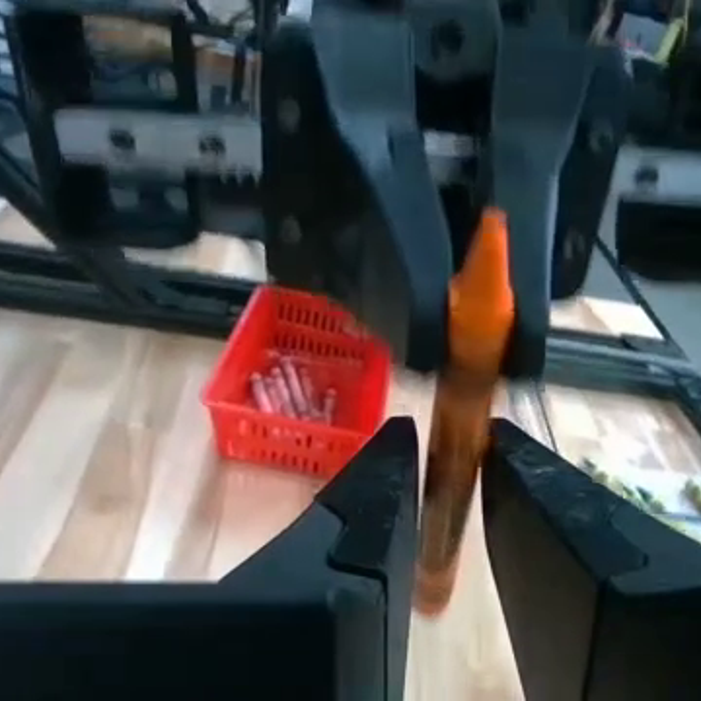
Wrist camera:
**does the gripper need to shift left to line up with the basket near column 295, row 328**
Yes

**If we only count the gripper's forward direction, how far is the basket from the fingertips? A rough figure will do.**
0.39 meters

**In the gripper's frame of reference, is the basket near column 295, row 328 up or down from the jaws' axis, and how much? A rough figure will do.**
Down 0.11 meters

